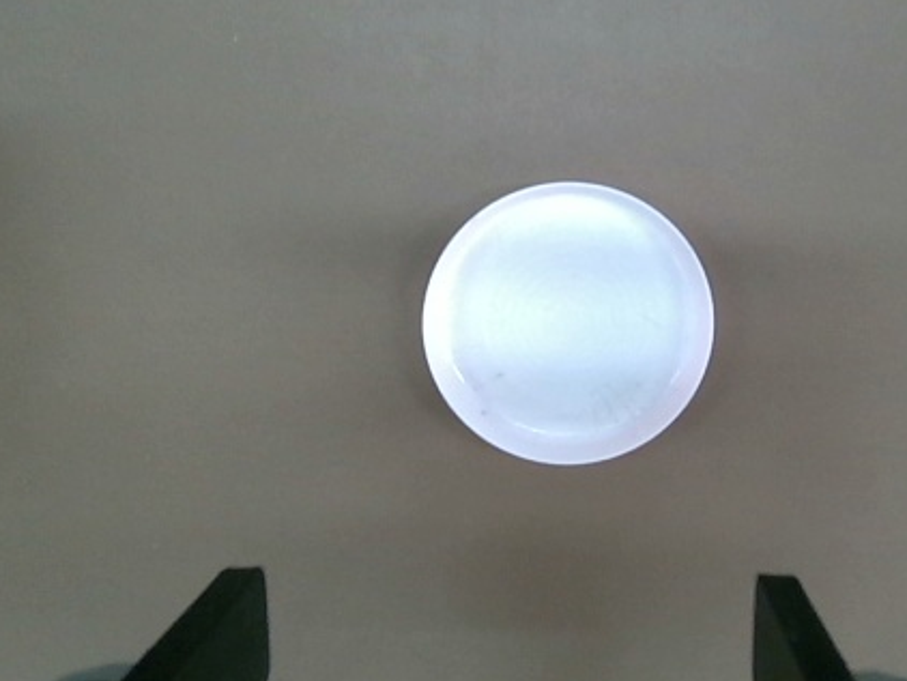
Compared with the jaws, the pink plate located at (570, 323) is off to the right.
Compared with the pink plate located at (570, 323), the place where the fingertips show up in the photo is lower.
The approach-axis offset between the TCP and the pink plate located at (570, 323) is 0.384m.
